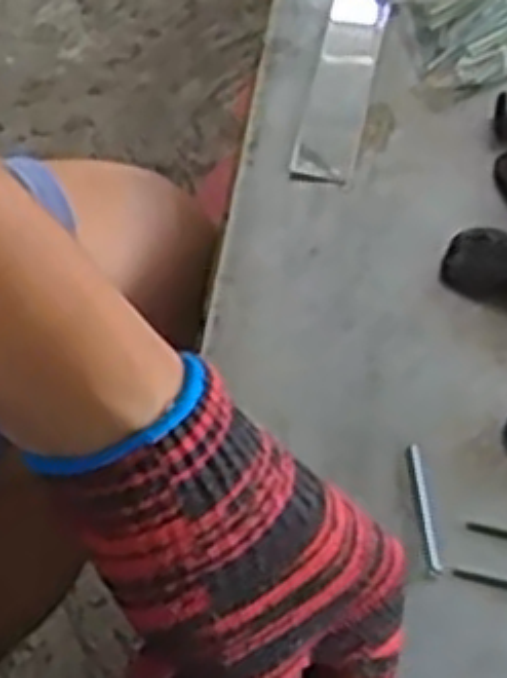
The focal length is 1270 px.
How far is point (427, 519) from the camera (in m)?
0.446
